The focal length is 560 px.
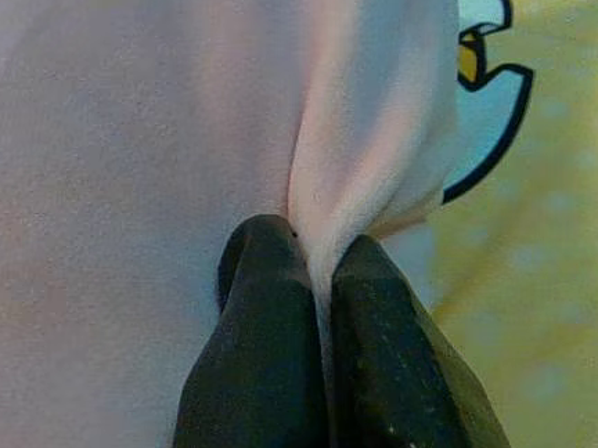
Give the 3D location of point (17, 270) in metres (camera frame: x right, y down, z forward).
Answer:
(-0.043, 0.007, 0.083)

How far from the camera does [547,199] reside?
0.715 feet

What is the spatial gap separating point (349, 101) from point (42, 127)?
0.06 metres

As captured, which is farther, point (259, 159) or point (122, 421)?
point (259, 159)

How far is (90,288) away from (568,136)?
0.22 metres

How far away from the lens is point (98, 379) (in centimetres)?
7.8

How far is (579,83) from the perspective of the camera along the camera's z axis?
10.55 inches

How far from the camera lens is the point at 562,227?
20.7 centimetres

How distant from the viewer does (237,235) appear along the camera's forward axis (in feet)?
0.29

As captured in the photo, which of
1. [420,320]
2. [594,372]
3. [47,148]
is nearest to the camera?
[420,320]

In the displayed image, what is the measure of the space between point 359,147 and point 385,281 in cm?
3.5

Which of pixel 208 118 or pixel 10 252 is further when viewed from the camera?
pixel 208 118

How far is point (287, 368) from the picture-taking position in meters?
0.06

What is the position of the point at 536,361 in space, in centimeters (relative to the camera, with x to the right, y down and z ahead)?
(7.0, 4.1, 17.2)

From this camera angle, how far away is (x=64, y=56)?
0.10 meters

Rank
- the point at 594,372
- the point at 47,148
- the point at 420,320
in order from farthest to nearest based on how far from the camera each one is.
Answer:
the point at 594,372 → the point at 47,148 → the point at 420,320

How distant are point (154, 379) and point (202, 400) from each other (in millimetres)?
20

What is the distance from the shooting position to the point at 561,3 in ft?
1.09

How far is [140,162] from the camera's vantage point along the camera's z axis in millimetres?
100

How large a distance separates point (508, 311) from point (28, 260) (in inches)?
5.90

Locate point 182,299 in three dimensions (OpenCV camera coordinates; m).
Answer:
(-0.019, 0.012, 0.090)

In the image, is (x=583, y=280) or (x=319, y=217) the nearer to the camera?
(x=319, y=217)

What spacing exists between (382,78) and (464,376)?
63mm
